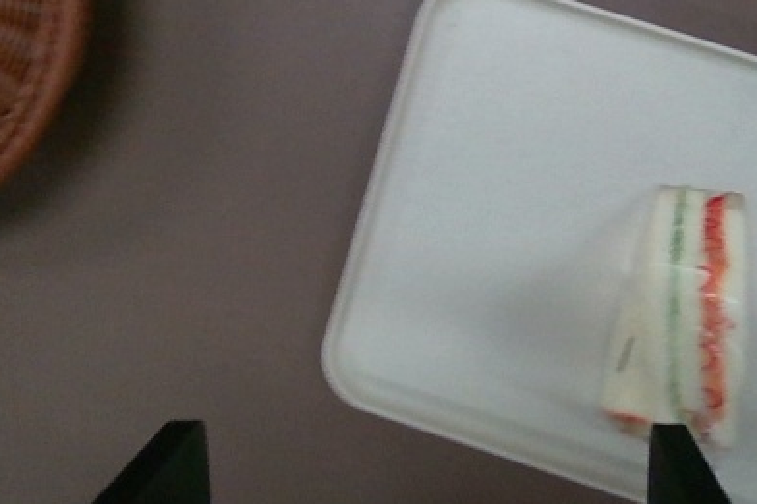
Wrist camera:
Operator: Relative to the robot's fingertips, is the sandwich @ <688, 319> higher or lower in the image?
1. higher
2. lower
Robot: 1.
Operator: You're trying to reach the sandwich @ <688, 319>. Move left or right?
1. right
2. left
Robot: 1.
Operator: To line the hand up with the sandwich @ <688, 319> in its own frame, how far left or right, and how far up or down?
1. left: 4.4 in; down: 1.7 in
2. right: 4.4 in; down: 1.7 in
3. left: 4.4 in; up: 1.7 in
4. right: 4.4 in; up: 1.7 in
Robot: 2.
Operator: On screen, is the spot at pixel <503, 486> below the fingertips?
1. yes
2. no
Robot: 1.
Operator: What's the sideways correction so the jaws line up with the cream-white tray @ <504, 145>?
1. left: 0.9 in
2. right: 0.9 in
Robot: 2.
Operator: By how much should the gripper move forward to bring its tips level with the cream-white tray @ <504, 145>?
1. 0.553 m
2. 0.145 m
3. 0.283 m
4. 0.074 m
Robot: 3.
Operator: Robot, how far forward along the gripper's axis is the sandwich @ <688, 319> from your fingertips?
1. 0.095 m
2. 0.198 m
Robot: 2.
